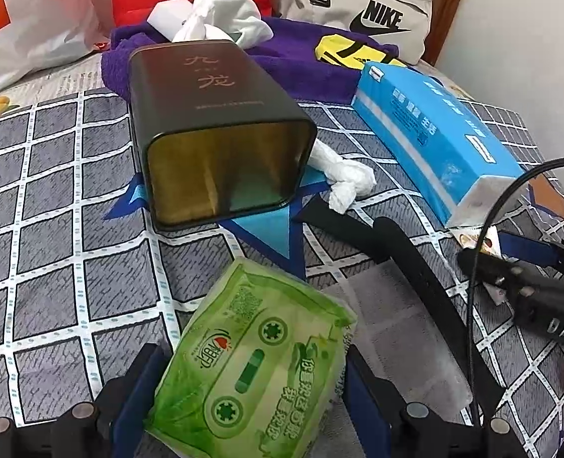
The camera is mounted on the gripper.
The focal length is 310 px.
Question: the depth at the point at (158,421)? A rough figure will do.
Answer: ~3 inches

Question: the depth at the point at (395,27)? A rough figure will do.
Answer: ~17 inches

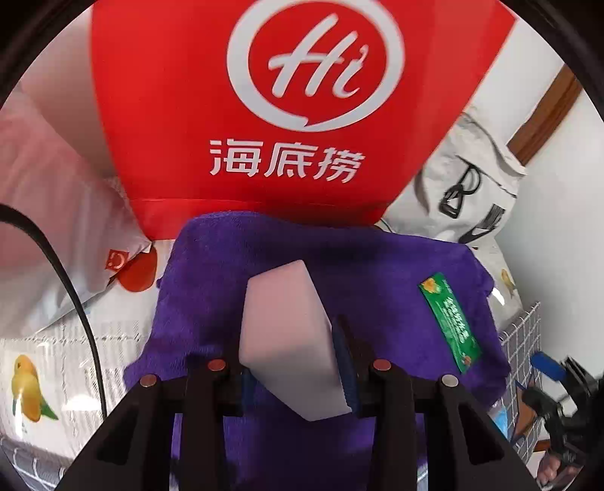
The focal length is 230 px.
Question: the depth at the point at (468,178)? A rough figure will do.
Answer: ~7 inches

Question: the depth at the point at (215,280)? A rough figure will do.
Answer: ~6 inches

